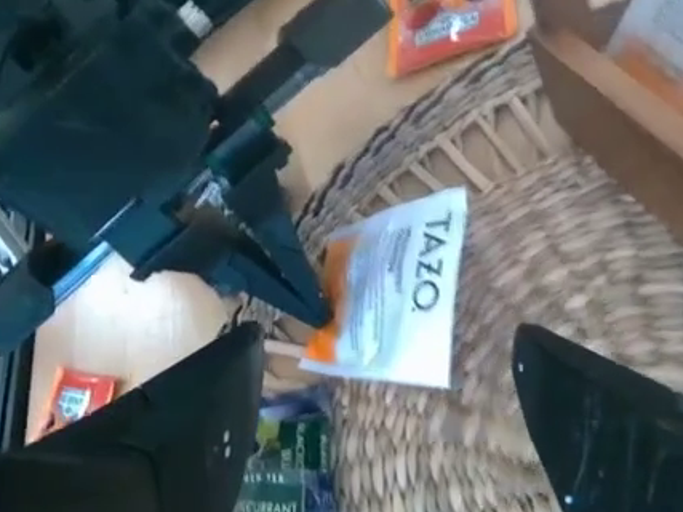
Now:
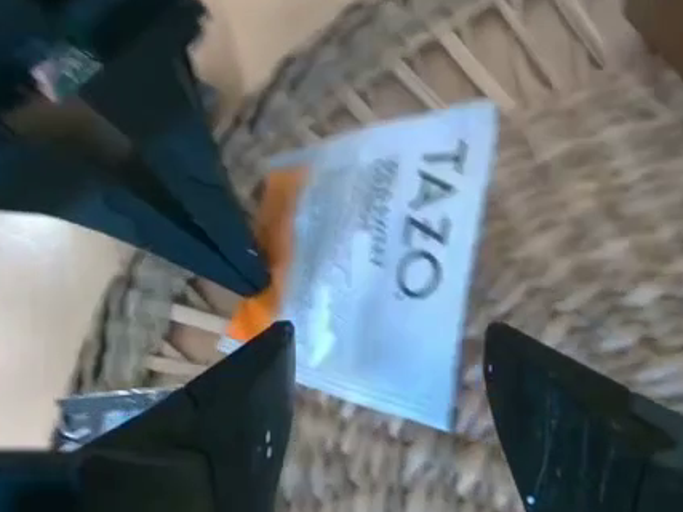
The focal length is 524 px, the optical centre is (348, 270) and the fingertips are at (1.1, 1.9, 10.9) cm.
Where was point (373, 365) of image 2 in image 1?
[399, 360]
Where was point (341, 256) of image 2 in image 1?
[378, 290]
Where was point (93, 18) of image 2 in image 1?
[225, 156]
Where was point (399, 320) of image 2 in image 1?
[415, 325]
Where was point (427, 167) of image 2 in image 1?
[429, 229]
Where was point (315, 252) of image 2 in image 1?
[362, 290]
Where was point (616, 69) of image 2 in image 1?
[555, 157]
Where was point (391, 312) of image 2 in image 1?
[409, 321]
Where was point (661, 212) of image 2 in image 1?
[586, 248]
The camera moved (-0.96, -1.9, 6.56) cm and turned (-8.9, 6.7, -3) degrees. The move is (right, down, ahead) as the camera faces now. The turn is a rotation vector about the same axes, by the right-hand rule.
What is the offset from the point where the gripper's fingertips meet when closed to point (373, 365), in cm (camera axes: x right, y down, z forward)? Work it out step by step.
In image 1: (399, 360)
Lens distortion: small
With the camera's turn undone = (399, 360) rotated by (8.9, -6.7, 3) degrees = (335, 278)
Disparity in y = 278 − 365 = -87 px
Pixels from centre = 278 − 270 = 8 px
Depth = (focal length × move down − pixels from centre × move ahead) / disparity = (524 × (-1.9) − 8 × 6.56) / (-87) = (-995.6 − 52.48) / (-87) = -1048.08 / (-87) = 12.0 cm
Right of the camera = (x − centre x) × depth / focal length = (373 − 348) × 12.0 / 524 = 0.6 cm
Down from the camera = (y − centre y) × depth / focal length = (365 − 270) × 12.0 / 524 = 2.2 cm
From the fingertips = (right, down, depth) − fingertips = (0.6, 2.2, 12.0) − (1.1, 1.9, 10.9) = (-0.5, 0.3, 1.1) cm
Between the fingers? maybe
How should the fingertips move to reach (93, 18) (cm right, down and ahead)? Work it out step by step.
In image 1: (225, 156)
Lens distortion: small
With the camera's turn undone = (225, 156) rotated by (8.9, -6.7, 3) degrees = (159, 52)
Disparity in x = 159 − 93 = 66 px
Pixels from centre = 159 − 348 = -189 px
Depth = (focal length × move right − pixels from centre × move ahead) / disparity = (524 × (-0.96) − (-189) × 6.56) / 66 = (-503.04 − (-1239.84)) / 66 = 736.8 / 66 = 11.2 cm
Right of the camera = (x − centre x) × depth / focal length = (93 − 348) × 11.2 / 524 = -5.5 cm
Down from the camera = (y − centre y) × depth / focal length = (18 − 270) × 11.2 / 524 = -5.4 cm
From the fingertips = (right, down, depth) − fingertips = (-5.5, -5.4, 11.2) − (1.1, 1.9, 10.9) = (-6.6, -7.3, 0.3) cm
Between the fingers? no
